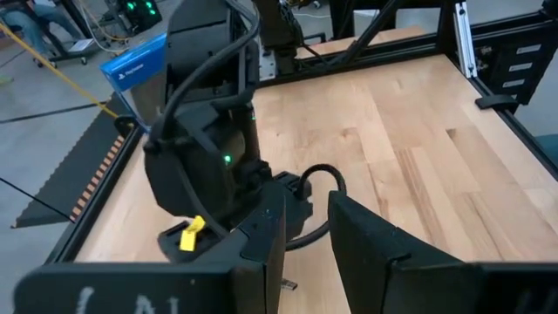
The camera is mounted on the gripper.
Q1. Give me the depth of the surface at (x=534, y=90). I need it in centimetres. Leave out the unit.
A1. 67.2

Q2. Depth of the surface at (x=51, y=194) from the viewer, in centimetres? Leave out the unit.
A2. 189.5

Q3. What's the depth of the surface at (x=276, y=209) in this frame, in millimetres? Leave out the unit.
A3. 88

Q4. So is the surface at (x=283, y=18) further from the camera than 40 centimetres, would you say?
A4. yes

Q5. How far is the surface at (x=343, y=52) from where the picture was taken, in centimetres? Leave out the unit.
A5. 67.1

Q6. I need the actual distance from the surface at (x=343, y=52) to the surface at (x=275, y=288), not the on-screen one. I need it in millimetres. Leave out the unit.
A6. 677

